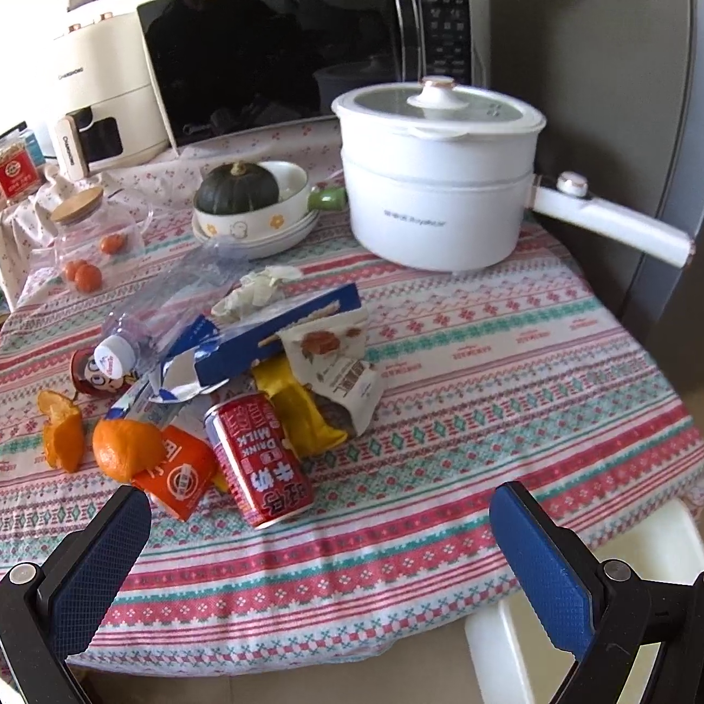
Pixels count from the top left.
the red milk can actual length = 0.084 meters
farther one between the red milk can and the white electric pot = the white electric pot
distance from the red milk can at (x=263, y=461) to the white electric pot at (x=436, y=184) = 0.294 meters
